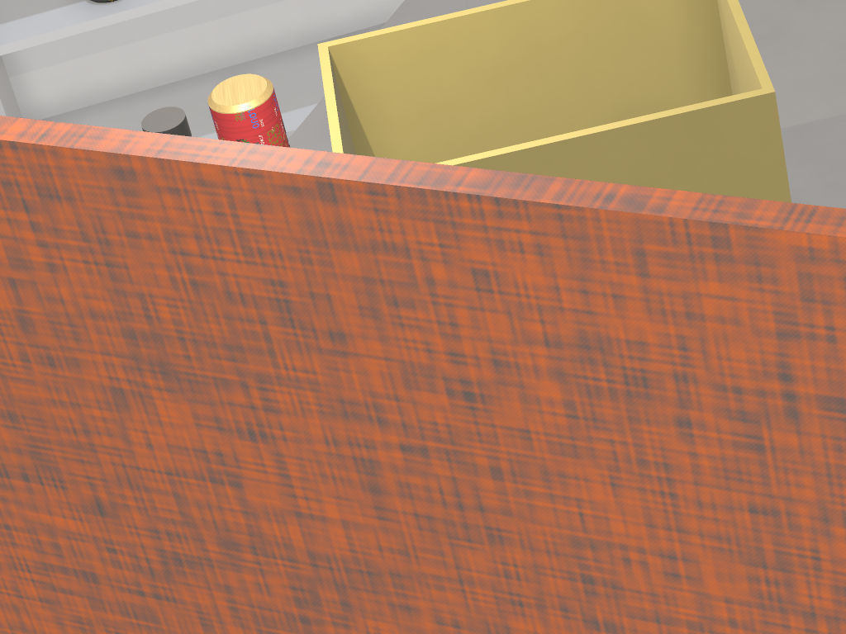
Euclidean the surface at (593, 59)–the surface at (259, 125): 0.9 ft
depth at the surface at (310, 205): 4.3 ft
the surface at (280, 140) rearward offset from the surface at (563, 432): 2.7 ft
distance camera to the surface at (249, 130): 6.9 ft
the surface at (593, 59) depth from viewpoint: 6.6 ft
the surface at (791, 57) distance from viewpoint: 7.4 ft
